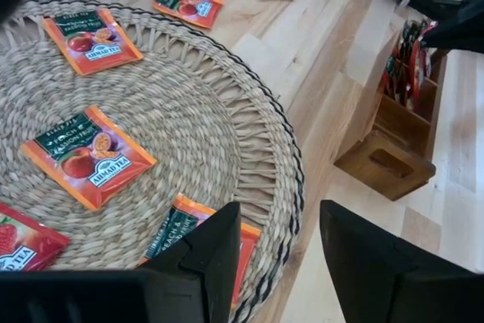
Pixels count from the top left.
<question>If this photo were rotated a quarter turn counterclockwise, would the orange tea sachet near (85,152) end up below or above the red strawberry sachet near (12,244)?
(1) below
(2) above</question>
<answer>(2) above</answer>
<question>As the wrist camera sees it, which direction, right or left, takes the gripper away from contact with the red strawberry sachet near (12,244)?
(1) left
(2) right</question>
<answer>(2) right</answer>
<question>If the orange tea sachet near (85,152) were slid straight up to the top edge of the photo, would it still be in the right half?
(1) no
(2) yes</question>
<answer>(1) no</answer>
